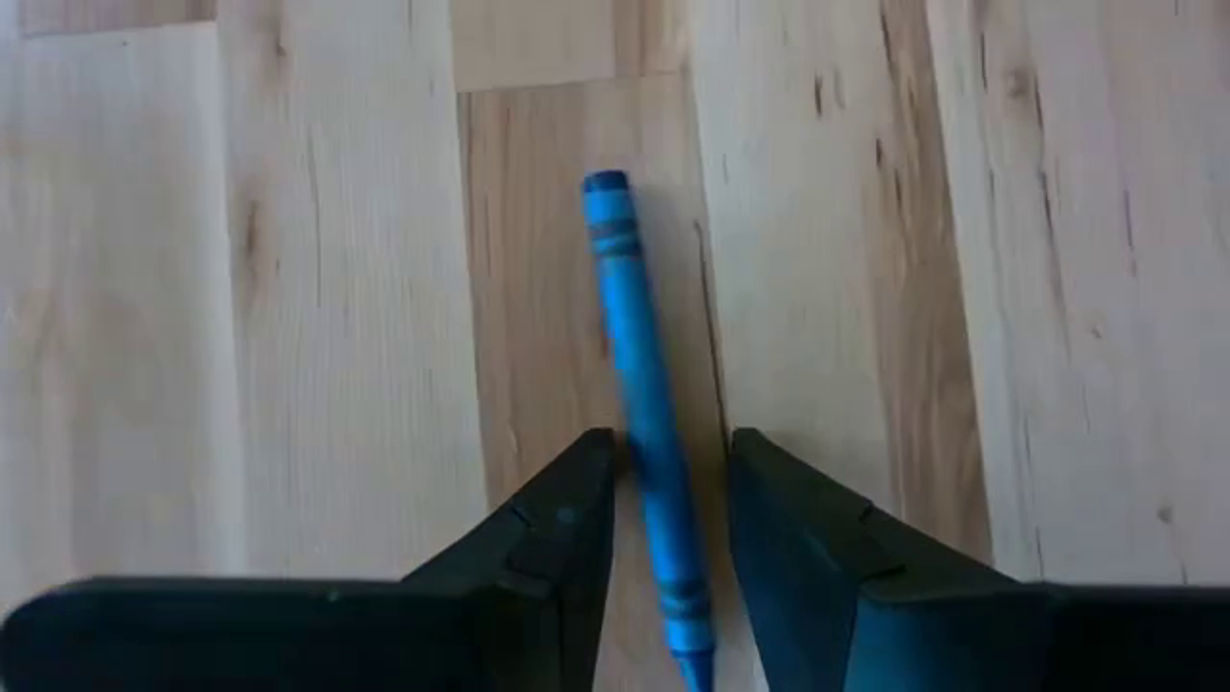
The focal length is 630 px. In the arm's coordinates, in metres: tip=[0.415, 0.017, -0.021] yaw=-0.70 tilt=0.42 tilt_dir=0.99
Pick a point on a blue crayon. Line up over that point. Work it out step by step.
Blue crayon: pixel (677, 554)
Spot straight below the gripper: (676, 459)
Gap right in the picture ~ 0.000 m
Gap up in the picture ~ -0.012 m
Picture right, in the arm's axes = (cos(yaw), sin(yaw)) = (cos(-0.70), sin(-0.70)) = (0.765, -0.644)
Picture up, in the arm's axes = (-sin(yaw), cos(yaw)) = (0.644, 0.765)
Move = gap right * picture right + gap up * picture up = 0.000 * (0.765, -0.644) + (-0.012) * (0.644, 0.765) = (-0.008, -0.009) m
Target = tip + move = (0.415, 0.017) + (-0.008, -0.009) = (0.407, 0.008) m
Distance to move = sqrt((-0.008)**2 + (-0.009)**2) = 0.012 m
Lined up to begin with (within 0.02 m)? 0.012 < 0.02, so yes
